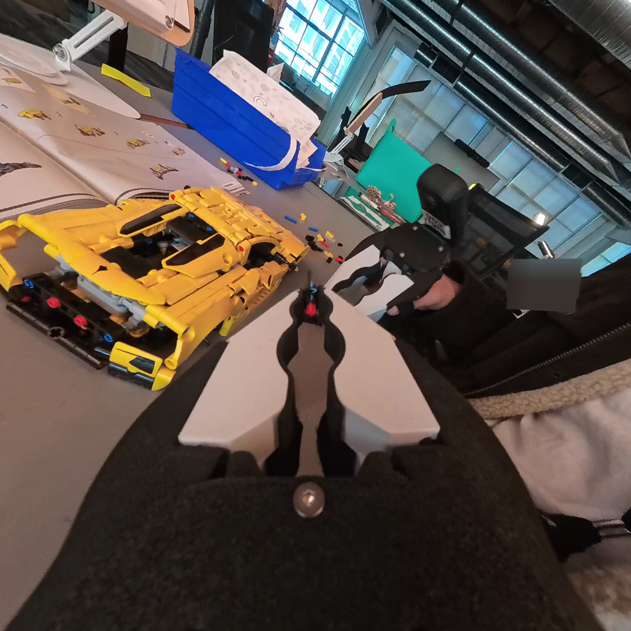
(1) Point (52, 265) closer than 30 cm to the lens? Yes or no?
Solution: Yes.
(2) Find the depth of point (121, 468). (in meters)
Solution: 0.058
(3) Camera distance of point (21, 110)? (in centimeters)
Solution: 24.1
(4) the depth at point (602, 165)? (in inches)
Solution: 169.9
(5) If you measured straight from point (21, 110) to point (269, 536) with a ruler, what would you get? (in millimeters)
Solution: 395
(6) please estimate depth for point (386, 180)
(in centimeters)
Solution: 133.8
